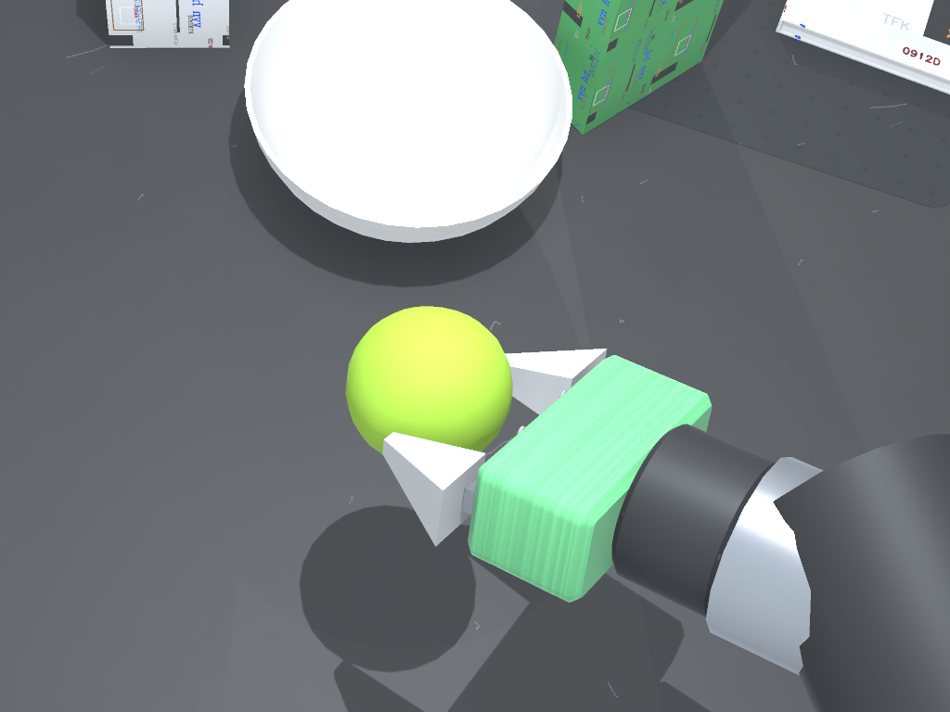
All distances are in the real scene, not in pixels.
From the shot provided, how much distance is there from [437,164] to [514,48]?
7.9 cm

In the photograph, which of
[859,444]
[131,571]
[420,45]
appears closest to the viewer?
[131,571]

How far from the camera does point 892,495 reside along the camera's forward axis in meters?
0.623

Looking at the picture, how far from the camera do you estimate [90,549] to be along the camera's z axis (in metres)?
0.857

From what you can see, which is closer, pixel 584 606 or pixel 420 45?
pixel 584 606

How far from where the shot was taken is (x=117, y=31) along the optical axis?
0.998m

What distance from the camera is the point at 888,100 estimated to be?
1061mm

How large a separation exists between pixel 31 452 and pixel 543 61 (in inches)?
13.81

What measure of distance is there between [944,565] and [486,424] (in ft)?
0.645

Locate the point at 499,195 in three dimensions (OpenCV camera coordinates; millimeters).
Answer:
(14, -89, 967)

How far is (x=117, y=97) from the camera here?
0.994 metres

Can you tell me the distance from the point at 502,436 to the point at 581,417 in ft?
0.717

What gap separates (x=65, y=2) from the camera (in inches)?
40.29

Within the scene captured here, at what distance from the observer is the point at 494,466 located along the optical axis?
665mm

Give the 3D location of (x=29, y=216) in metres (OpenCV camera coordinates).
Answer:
(-0.242, -0.076, 0.947)

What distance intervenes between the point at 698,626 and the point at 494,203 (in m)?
0.257

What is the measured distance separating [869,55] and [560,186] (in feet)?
0.731

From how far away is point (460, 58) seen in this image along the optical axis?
1.006 m

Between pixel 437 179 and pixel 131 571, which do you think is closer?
pixel 131 571

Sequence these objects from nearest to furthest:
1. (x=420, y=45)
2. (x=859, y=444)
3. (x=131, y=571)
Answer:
(x=131, y=571) < (x=859, y=444) < (x=420, y=45)

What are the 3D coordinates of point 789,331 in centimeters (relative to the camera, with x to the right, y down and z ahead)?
(17.5, -1.4, 96.9)

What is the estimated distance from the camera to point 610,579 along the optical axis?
882 mm
